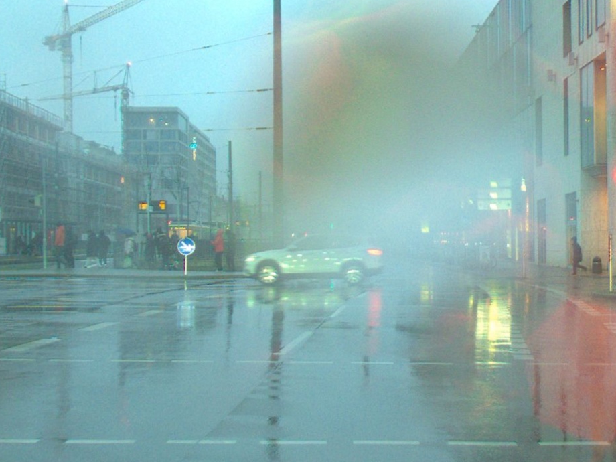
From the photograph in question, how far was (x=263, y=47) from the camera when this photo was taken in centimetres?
3949

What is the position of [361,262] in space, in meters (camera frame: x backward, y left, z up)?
(-34.01, -1.70, -0.94)

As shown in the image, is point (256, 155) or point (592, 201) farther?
point (592, 201)

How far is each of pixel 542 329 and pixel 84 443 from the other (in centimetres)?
4982

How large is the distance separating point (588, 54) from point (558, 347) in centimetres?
1495

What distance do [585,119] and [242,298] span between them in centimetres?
2377

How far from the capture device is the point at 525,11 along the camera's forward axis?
181 ft

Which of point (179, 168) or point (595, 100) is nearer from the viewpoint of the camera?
point (179, 168)

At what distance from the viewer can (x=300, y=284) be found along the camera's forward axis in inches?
1338

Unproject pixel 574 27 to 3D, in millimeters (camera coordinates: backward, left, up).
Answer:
(-51512, -12864, 9425)

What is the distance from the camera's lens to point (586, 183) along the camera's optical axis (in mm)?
50129

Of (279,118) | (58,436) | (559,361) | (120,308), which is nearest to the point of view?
(58,436)

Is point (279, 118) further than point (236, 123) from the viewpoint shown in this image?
Yes

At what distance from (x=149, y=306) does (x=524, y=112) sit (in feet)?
81.8

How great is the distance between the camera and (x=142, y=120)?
39385mm

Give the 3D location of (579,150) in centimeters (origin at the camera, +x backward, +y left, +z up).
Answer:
(-5039, -1285, 363)

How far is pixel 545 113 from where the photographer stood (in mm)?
58316

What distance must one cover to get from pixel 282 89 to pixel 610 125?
1394 cm

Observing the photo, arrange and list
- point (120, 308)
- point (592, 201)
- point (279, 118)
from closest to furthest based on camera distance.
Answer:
point (120, 308), point (279, 118), point (592, 201)

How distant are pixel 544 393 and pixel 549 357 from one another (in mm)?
1763

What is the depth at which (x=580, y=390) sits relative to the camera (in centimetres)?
5018

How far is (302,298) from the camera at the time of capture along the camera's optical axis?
34014 mm

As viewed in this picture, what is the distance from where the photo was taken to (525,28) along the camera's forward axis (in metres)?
55.2
